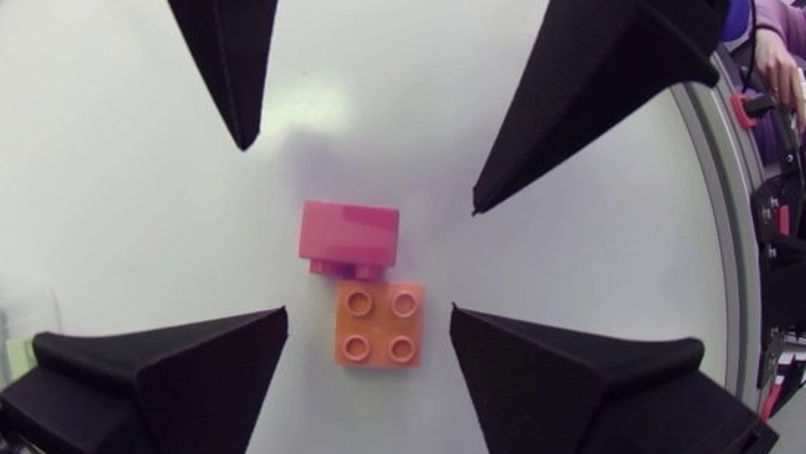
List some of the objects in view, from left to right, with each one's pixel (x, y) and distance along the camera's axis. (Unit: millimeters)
pink toy brick: [344, 241], 107 mm
orange toy brick: [377, 325], 115 mm

